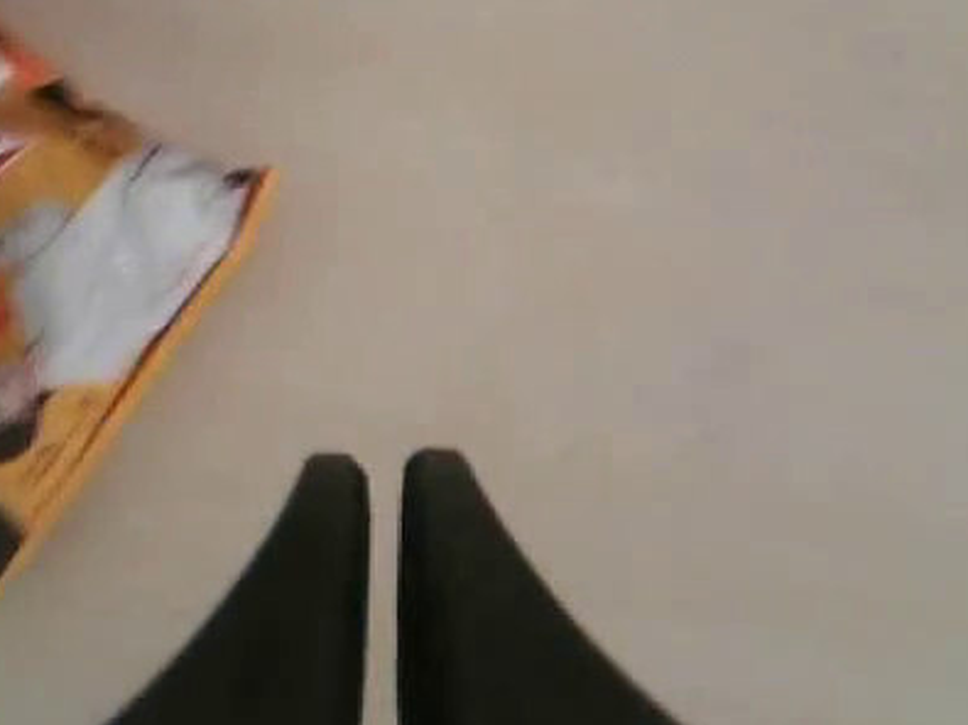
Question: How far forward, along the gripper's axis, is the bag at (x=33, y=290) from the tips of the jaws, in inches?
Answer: 6.5 inches

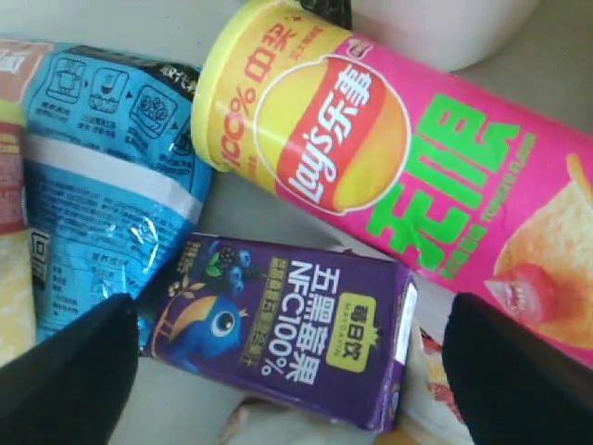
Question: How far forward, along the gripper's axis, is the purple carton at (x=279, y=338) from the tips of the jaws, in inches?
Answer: 0.8 inches

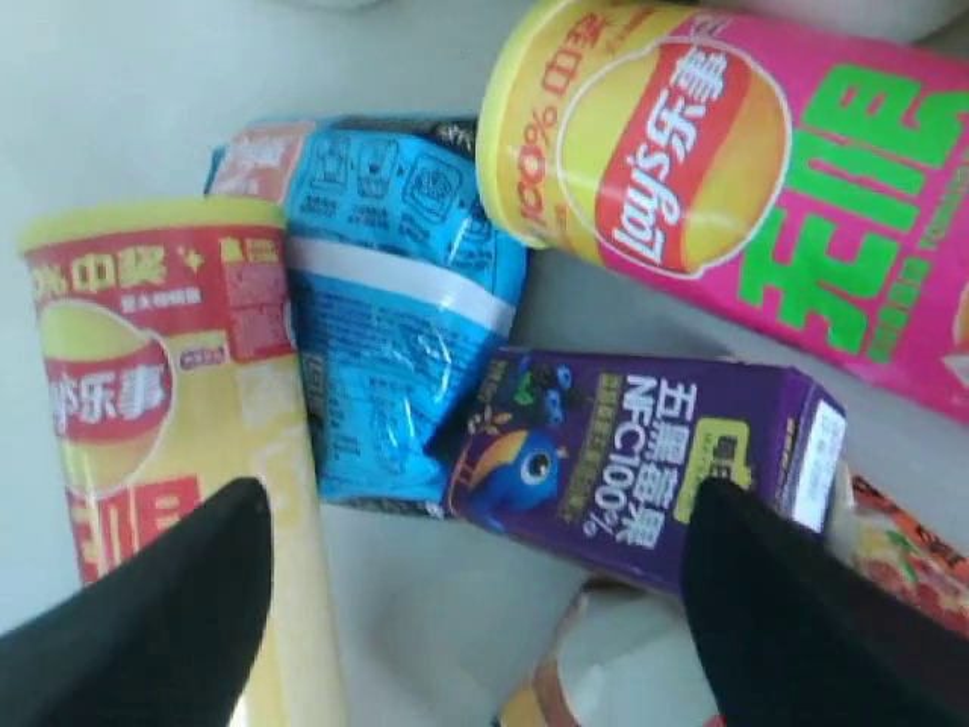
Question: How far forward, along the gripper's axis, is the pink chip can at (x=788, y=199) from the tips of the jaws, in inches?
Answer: 1.4 inches

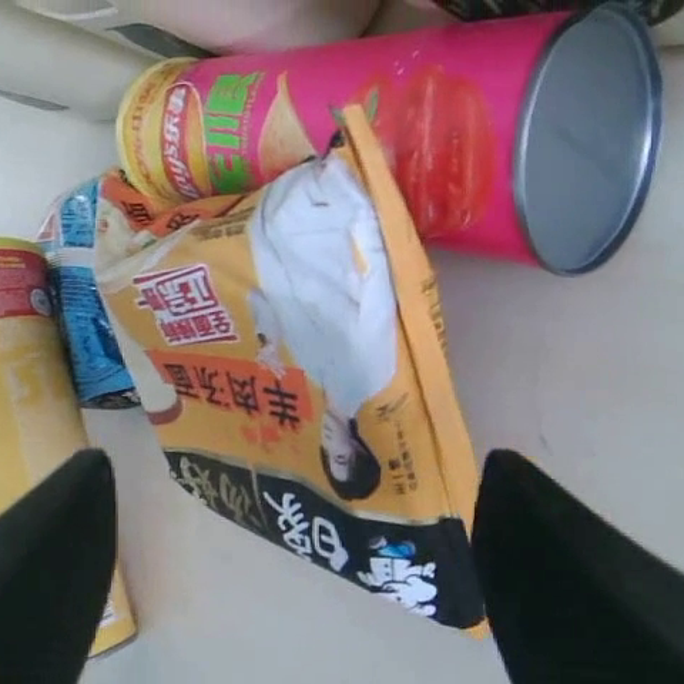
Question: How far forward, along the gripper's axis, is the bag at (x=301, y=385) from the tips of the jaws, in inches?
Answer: 2.9 inches

